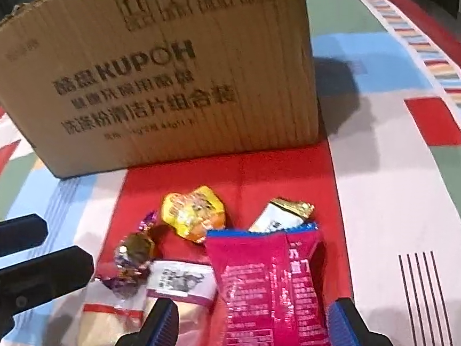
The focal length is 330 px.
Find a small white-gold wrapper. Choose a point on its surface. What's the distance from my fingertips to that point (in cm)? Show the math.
Where the fingertips would meet: pixel (255, 306), depth ≈ 12.9 cm
Small white-gold wrapper: pixel (282, 213), depth ≈ 18.0 cm
Ahead = object depth − fingertip depth = 18.0 − 12.9 = 5.1 cm
Right of the fingertips ≈ 1.5 cm
Down from the fingertips ≈ -3.7 cm
Total distance = √(ahead² + right² + down²) = √(5.1² + 1.5² + (-3.7)²) = 6.5 cm
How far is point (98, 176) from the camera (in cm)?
25.4
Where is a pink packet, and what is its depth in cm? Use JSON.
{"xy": [270, 307], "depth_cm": 13.6}
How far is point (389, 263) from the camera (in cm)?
16.0
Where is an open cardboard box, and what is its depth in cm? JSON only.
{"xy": [169, 72], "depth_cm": 17.4}
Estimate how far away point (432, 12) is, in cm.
200.1
